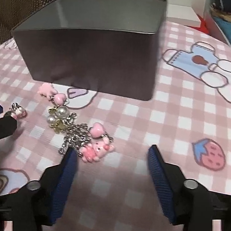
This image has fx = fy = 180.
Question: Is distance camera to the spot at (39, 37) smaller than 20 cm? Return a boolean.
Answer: True

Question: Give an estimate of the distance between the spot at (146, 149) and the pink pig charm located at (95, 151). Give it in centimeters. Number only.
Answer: 3.9

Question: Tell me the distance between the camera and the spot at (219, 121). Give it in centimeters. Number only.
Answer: 14.3

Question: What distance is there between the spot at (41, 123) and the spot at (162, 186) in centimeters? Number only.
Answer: 12.0

